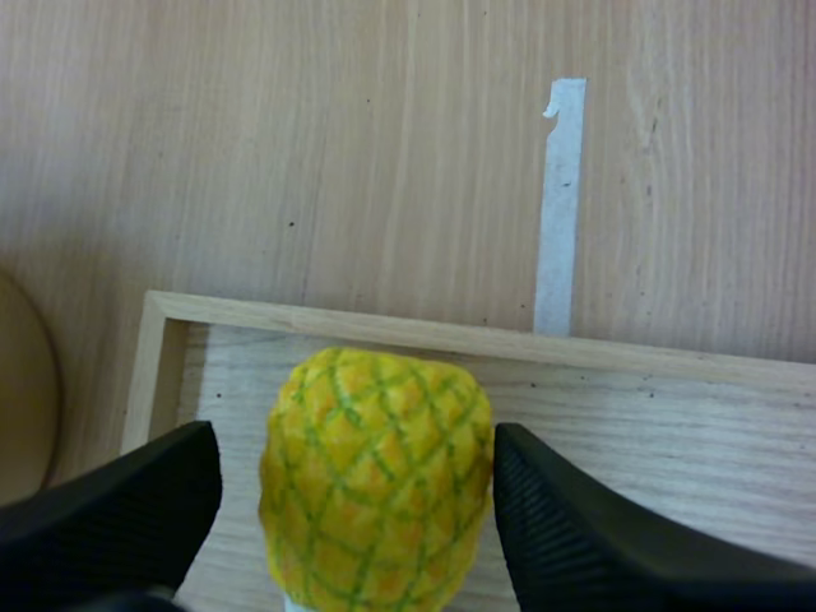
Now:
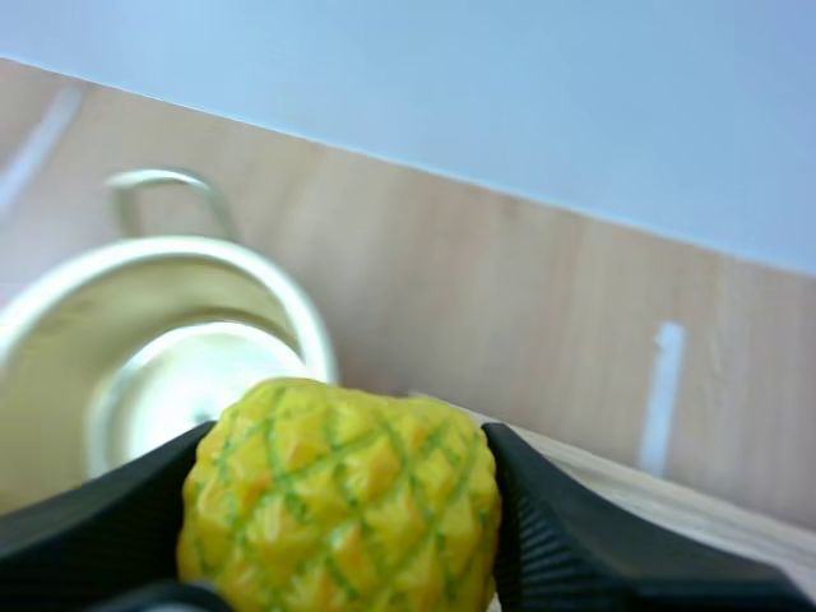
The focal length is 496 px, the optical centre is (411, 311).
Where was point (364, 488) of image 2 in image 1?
moved
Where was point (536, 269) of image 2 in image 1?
[336, 43]
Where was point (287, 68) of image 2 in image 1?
out of view
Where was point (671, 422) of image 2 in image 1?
[578, 239]
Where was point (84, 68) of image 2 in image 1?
out of view
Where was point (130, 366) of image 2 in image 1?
out of view
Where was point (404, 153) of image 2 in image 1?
out of view
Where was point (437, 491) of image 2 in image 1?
moved
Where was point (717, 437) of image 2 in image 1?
[650, 246]
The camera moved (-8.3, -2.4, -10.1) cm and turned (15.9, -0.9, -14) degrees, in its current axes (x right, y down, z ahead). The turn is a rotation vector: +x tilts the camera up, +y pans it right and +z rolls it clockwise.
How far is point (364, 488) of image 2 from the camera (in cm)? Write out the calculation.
In image 1: it moved, so can't triangulate
Estimated depth ~ 8.1 cm
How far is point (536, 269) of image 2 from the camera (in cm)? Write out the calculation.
In image 1: (336, 43)
Lens distortion: small
Without the rotation = (336, 43) rotated by (-15.9, 0.9, 14) degrees = (396, 192)
Disparity in x = 396 - 536 = -140 px
Pixels from centre = 396 - 411 = -15 px
Depth = (focal length * move right - pixels from centre * move ahead) / disparity = (496 * (-8.3) - (-15) * (-10.1)) / (-140) = (-4116.8 - 151.5) / (-140) = -4268.3 / (-140) = 30.5 cm
